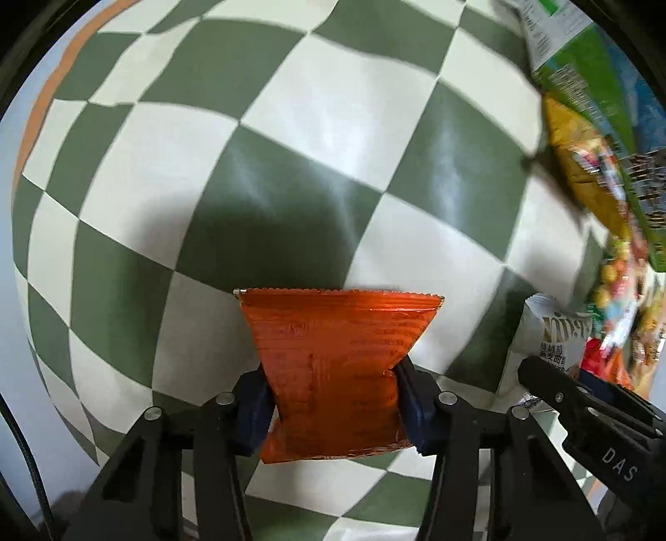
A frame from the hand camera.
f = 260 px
between the surface at (452,267) and the surface at (282,443) which is further from camera
Answer:
The surface at (452,267).
What's the depth of the surface at (378,318) in this frame, in centimetres?
Answer:
8.0 cm.
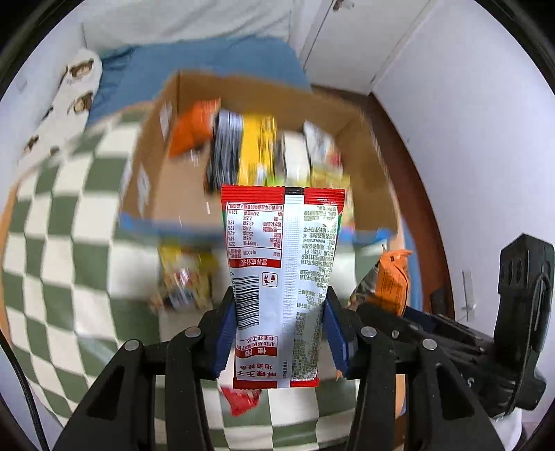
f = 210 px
between the surface at (208,61) and the surface at (223,127) which is further from camera
Answer:
The surface at (208,61).
What's the depth of the surface at (290,154) in this frame, in centimetres?
Answer:
34.3 cm.
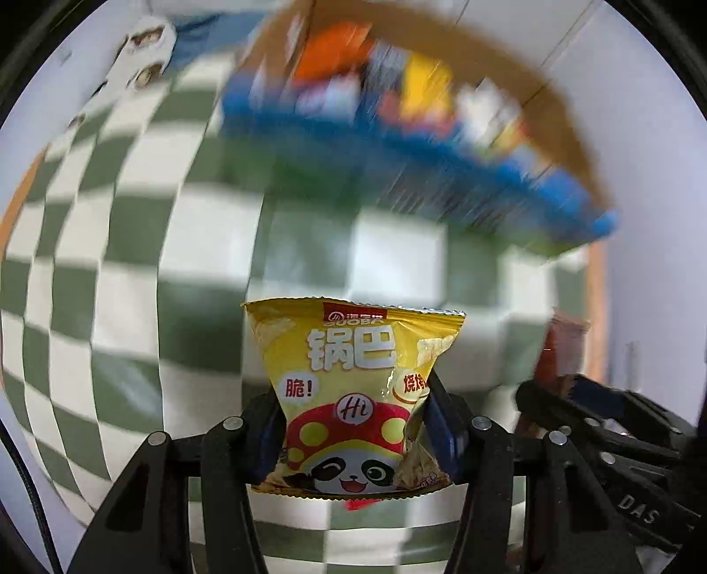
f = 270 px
between the surface at (298,334) and the surface at (206,276) which is further from camera
Answer:
The surface at (206,276).
What's the depth of the surface at (564,277) in this frame, in centimetres?
Answer:
25.8 cm.
